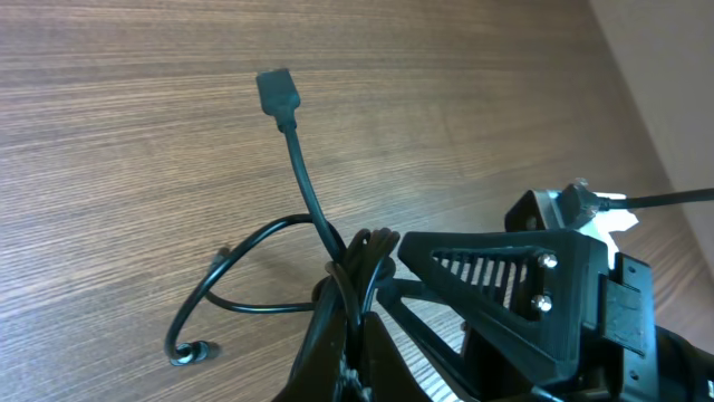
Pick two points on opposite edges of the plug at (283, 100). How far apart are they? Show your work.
Actual size ≈ 1.4 cm
Endpoints: (261, 105), (299, 97)
Size in pixels = √((299 - 261)² + (105 - 97)²) = 39 px
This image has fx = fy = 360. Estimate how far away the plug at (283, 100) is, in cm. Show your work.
Depth = focal length · actual size / size in pixels = 360 · 1.4 / 39 = 12.9 cm
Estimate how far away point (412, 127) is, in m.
0.40
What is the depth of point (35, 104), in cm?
25.3
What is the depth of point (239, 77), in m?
0.33
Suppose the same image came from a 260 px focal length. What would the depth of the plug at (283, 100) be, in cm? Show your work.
Depth = focal length · actual size / size in pixels = 260 · 1.4 / 39 = 9.3 cm
